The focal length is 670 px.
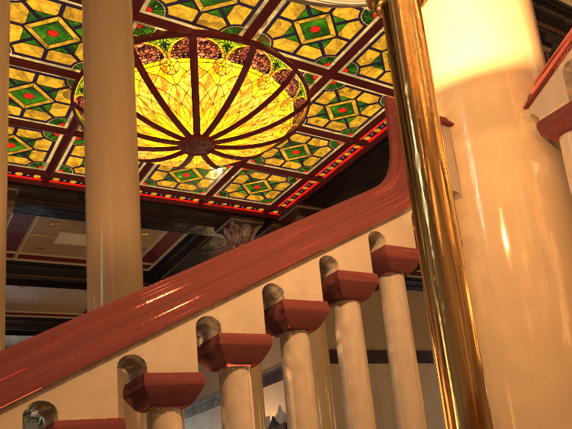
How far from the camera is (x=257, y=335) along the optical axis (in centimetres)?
114

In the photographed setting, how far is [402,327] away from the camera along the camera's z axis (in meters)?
1.35

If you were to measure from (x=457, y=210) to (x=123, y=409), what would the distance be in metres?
3.02

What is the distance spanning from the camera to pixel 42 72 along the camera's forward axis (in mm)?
8201

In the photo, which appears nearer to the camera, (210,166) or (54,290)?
(210,166)

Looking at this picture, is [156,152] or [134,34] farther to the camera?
[156,152]

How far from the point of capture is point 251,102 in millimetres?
8369

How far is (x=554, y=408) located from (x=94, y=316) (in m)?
0.93

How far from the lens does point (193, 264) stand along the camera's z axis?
13.7m

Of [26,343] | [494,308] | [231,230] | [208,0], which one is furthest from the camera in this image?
[231,230]

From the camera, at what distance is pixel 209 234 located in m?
12.3

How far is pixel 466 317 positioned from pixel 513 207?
880 millimetres

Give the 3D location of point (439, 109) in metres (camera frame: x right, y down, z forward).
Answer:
(0.38, -0.26, 1.69)

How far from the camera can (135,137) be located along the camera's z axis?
4878 mm

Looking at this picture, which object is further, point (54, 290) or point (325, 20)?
point (54, 290)

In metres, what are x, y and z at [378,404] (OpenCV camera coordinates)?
(2.28, 4.57, 15.52)

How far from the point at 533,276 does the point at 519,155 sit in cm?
30

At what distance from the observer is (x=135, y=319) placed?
1.06 m

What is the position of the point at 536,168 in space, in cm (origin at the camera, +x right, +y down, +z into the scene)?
(58, -11, 154)

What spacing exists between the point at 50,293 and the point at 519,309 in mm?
15188

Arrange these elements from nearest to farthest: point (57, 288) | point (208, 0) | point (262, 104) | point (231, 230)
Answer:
point (208, 0) → point (262, 104) → point (231, 230) → point (57, 288)

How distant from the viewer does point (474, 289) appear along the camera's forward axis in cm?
149

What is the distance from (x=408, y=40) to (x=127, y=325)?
0.59m
